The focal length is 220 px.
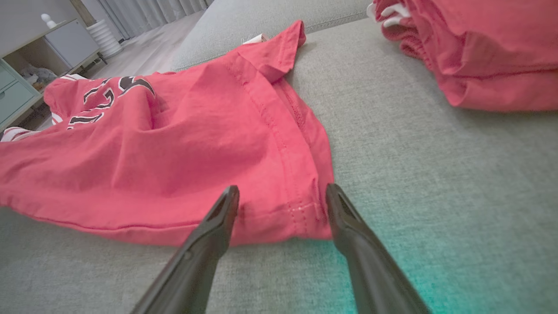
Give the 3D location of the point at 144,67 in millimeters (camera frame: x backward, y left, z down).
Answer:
(-1807, 1149, -921)

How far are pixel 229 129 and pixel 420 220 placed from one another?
119 mm

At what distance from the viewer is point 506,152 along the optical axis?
10.5 centimetres

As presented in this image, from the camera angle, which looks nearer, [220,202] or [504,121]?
[220,202]

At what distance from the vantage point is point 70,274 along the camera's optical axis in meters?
0.131

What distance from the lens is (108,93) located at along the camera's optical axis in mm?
241

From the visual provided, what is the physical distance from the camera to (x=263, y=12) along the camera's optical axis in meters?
0.475

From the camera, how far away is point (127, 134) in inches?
5.22

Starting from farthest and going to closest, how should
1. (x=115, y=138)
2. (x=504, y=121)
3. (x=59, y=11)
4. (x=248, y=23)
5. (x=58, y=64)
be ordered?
(x=59, y=11)
(x=58, y=64)
(x=248, y=23)
(x=115, y=138)
(x=504, y=121)

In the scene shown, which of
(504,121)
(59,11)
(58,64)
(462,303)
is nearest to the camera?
(462,303)

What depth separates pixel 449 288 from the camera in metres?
0.082

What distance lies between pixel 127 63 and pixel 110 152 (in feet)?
8.575

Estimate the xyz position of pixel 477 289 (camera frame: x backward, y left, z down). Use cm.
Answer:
(-8.0, -7.7, 4.5)

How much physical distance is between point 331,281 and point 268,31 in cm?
49.4

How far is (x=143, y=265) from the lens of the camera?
121 mm

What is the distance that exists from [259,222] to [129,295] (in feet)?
0.276

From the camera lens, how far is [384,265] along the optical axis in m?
0.065

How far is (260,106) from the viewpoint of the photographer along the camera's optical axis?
0.486ft

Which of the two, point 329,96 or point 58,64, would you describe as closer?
point 329,96

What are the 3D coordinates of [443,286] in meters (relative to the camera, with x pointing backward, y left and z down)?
(-0.083, -0.066, 0.045)

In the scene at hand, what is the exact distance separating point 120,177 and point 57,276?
0.078 metres

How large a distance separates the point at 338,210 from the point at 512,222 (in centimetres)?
7.6

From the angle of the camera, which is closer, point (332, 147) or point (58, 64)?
point (332, 147)
